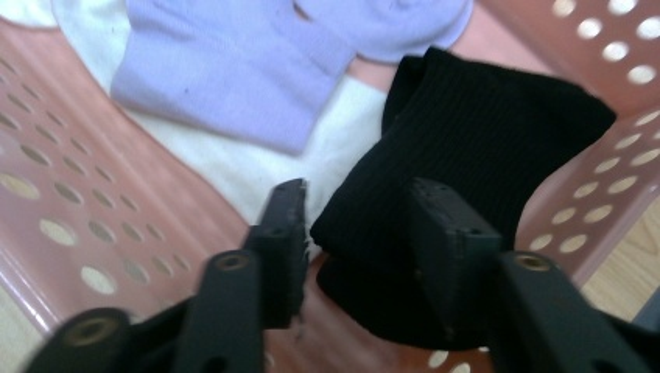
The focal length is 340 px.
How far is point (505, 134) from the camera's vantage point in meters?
0.15

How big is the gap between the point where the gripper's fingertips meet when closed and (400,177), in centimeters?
1.8

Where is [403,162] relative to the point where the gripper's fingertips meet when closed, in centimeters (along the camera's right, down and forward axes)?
(1.6, -1.5, 0.3)

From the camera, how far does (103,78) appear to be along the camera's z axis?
0.14 meters

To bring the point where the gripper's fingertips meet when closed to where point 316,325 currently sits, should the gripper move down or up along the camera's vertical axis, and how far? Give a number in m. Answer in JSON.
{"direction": "down", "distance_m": 0.052}

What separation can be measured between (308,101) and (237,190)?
5.0 centimetres

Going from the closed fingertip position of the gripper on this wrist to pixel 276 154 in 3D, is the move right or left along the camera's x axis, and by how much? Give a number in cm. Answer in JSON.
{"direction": "left", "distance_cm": 3.2}

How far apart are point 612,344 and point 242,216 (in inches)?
5.02

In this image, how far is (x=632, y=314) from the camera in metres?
0.15

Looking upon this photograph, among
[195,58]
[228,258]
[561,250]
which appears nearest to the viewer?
[228,258]

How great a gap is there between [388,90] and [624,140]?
0.343 feet

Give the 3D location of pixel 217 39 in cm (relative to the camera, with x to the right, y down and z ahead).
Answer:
(-4.8, -6.3, 14.5)

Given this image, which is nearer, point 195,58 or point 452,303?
point 452,303

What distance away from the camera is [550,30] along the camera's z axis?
161 millimetres

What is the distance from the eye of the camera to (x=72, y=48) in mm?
156

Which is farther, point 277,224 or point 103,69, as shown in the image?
point 103,69

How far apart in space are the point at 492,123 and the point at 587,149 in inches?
2.19

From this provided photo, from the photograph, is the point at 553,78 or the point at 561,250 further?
the point at 553,78

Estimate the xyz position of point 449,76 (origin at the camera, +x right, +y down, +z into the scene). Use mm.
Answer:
(50, -46, 142)

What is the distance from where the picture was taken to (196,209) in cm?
14.8

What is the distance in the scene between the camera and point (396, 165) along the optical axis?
0.374ft

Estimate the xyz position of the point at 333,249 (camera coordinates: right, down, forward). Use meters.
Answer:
(0.002, 0.021, 0.114)

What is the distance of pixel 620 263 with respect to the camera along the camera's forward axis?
15.6cm

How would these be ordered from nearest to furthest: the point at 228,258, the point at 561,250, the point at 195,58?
the point at 228,258
the point at 561,250
the point at 195,58

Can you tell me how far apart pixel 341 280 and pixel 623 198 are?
0.11 m

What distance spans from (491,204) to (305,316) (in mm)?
88

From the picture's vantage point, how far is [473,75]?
14.5cm
